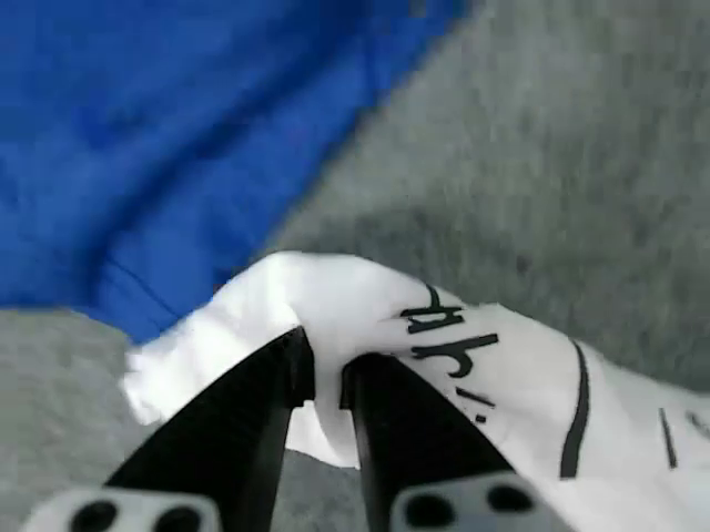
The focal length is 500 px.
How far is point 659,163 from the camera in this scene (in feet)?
0.534

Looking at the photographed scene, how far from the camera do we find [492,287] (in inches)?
6.85

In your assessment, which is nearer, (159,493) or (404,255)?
(159,493)

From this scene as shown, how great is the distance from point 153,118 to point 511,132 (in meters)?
0.109

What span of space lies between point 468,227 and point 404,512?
0.361 ft

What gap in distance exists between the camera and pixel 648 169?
0.163 m

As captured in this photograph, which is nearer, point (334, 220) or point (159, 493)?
point (159, 493)

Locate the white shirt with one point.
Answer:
[444, 355]

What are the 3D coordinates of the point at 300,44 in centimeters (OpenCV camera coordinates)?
(-1.1, -6.1, 14.3)

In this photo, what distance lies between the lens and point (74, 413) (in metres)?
0.177

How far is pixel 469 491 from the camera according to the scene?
7.8cm

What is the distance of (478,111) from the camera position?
0.157 m

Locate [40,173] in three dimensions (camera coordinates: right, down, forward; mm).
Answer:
(-91, -26, 154)

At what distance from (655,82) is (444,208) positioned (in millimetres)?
74

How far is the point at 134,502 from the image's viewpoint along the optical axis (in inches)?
2.95

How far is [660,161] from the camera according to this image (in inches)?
6.40

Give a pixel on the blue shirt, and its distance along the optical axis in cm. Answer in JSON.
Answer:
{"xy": [168, 123], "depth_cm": 14.8}
